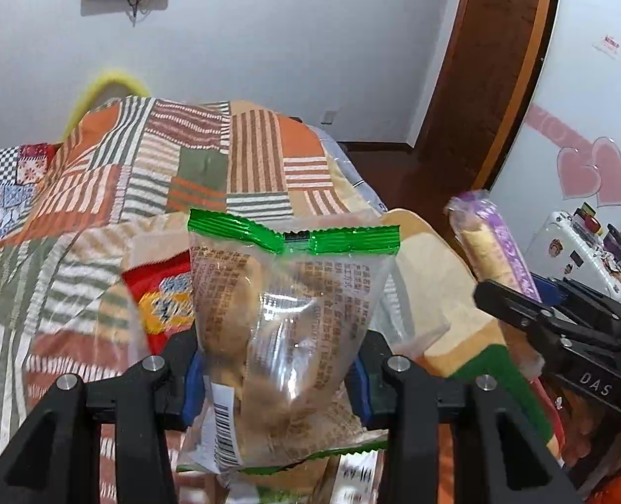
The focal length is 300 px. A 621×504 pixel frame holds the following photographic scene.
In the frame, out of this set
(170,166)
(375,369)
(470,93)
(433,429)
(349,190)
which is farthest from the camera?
(470,93)

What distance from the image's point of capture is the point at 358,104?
1.865 metres

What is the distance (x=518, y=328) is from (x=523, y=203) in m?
1.277

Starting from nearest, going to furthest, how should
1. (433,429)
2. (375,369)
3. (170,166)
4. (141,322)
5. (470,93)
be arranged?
(433,429) < (375,369) < (141,322) < (170,166) < (470,93)

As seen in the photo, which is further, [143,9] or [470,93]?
[470,93]

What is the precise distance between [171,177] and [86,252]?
25.7 centimetres

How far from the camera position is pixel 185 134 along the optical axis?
0.586 m

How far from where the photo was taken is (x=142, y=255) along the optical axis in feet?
0.780

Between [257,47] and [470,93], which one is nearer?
[257,47]

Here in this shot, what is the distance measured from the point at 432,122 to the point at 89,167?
226.1 centimetres

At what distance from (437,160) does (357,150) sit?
63.1 cm

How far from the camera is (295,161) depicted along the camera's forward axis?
2.167 ft

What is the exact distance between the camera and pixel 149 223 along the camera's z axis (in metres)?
0.401

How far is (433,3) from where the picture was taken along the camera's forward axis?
57.03 inches

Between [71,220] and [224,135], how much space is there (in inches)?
15.71

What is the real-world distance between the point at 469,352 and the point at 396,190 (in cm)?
168.3

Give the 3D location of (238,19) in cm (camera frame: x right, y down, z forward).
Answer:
(-32.1, -112.8, 112.7)

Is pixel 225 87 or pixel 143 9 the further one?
pixel 225 87

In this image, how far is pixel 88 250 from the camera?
29.7 cm

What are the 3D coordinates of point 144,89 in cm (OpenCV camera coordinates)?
(-79.6, -78.4, 115.4)

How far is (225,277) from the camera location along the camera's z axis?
8.2cm

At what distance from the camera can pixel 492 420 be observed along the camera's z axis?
58 millimetres

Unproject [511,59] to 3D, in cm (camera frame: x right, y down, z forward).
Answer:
(132.1, -114.9, 130.0)
